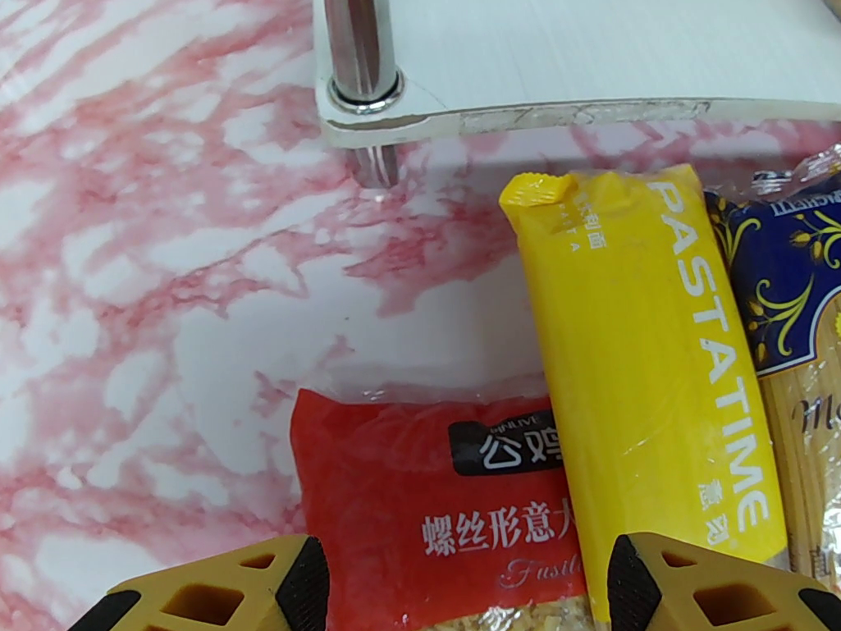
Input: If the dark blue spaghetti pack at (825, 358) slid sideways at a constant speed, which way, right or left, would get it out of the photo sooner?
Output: right
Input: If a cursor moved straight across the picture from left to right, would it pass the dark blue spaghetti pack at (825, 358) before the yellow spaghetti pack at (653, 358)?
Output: no
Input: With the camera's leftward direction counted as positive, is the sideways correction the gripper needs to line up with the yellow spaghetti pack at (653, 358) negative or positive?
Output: negative
